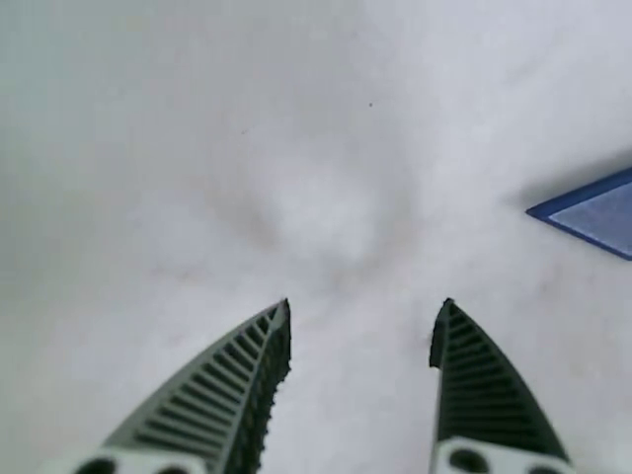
[INFO] lens-to-spot at (15, 270) distance (m): 0.133
[INFO] the spot at (163, 350) z distance from camera (m): 0.143
[INFO] measured depth of the spot at (232, 119) (m): 0.126
[INFO] the spot at (454, 98) depth value (m): 0.128
[INFO] estimated depth of the spot at (428, 174) (m): 0.133
[INFO] the spot at (354, 107) range from camera (m): 0.127
[INFO] measured depth of the spot at (306, 115) (m): 0.127
